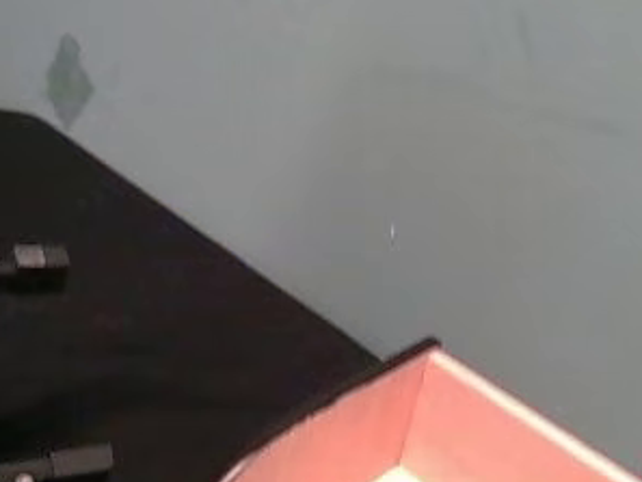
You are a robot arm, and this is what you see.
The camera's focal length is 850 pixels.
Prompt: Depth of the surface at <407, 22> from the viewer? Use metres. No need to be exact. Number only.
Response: 0.44

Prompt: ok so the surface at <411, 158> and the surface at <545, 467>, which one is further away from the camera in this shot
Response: surface at <411, 158>

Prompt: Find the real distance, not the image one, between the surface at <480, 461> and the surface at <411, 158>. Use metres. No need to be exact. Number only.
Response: 0.21

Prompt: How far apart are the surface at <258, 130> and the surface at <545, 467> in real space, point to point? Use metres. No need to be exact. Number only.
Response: 0.33

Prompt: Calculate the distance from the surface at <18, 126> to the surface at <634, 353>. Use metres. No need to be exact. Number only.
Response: 0.53

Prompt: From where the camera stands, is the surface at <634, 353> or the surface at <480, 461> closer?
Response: surface at <480, 461>

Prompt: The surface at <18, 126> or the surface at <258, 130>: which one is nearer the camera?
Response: surface at <258, 130>

